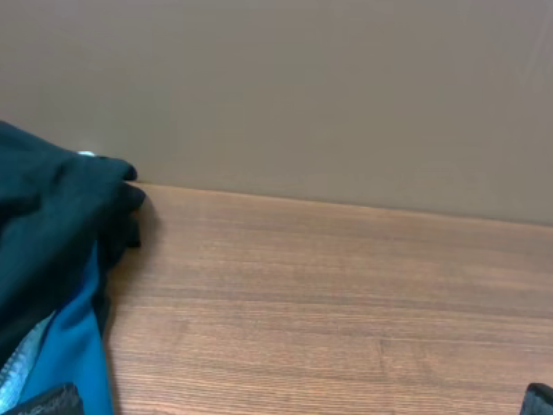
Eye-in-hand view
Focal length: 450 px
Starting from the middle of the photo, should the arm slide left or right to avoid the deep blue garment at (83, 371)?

right

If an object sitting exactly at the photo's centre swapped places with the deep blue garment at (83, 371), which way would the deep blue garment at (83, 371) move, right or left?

right

